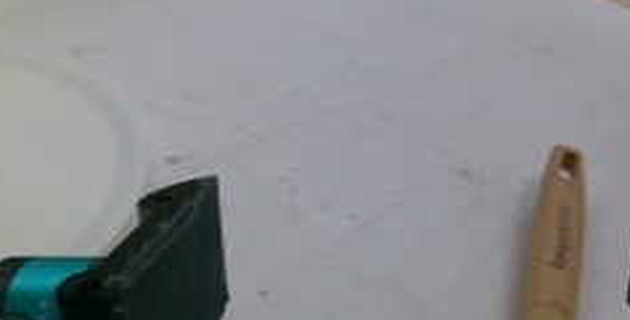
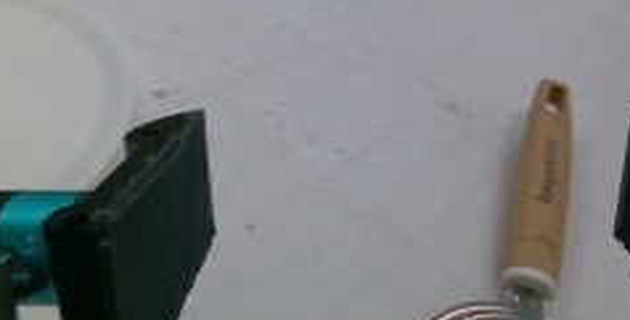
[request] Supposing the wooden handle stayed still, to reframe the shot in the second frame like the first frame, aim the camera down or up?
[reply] Up
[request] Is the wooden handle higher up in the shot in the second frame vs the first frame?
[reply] Yes
